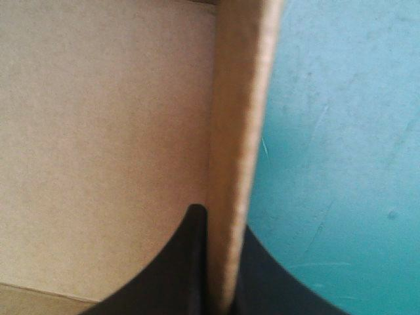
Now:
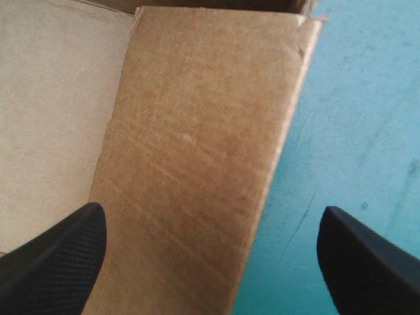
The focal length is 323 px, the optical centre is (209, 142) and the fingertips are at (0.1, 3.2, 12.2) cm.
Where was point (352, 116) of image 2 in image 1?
[378, 108]
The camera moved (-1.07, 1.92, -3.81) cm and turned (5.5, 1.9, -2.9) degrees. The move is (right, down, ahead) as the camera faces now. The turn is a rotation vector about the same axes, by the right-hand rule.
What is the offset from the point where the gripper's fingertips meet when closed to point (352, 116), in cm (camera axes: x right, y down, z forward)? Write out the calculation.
In image 1: (378, 108)
Lens distortion: small
With the camera's turn undone = (378, 108) rotated by (-5.5, -1.9, 2.9) degrees = (365, 148)
Disparity in y = 148 - 116 = 32 px
Pixels from centre = 148 - 142 = 6 px
Depth = (focal length * move down - pixels from centre * move ahead) / disparity = (323 * 1.92 - 6 * (-3.81)) / 32 = (620.16 - (-22.86)) / 32 = 643.02 / 32 = 20.1 cm
Right of the camera = (x - centre x) * depth / focal length = (352 - 209) * 20.1 / 323 = 8.9 cm
Down from the camera = (y - centre y) * depth / focal length = (116 - 142) * 20.1 / 323 = -1.6 cm
Offset = (right, down, depth) - fingertips = (8.9, -1.6, 20.1) - (0.1, 3.2, 12.2) = (8.8, -4.8, 7.9) cm
Between the fingers? no
